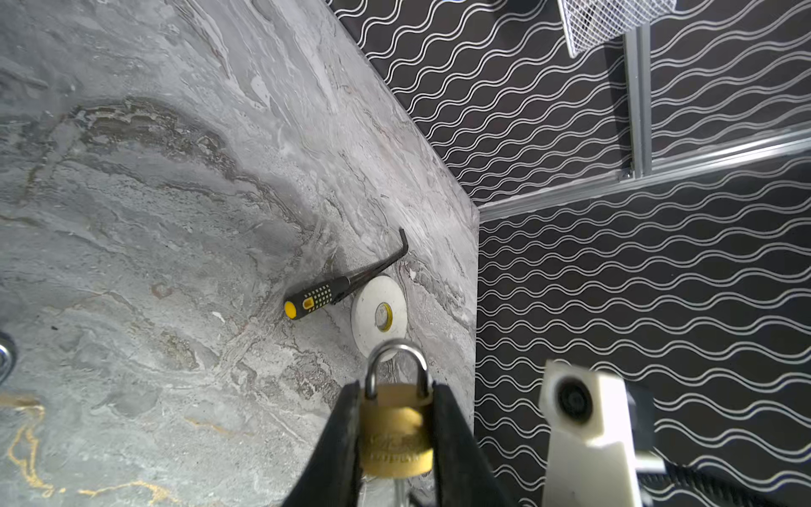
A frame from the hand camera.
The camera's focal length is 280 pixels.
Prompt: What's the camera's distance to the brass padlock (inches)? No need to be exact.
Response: 3

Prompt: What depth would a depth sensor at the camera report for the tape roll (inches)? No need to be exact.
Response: 17

